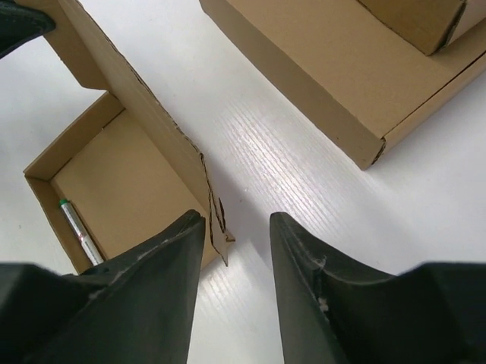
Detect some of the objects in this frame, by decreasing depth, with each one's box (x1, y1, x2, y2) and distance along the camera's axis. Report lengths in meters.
1. small cardboard box: [18, 0, 232, 272], 0.326 m
2. silver marker: [59, 199, 104, 265], 0.305 m
3. small cardboard box: [200, 0, 486, 169], 0.216 m
4. small cardboard box: [358, 0, 486, 55], 0.189 m

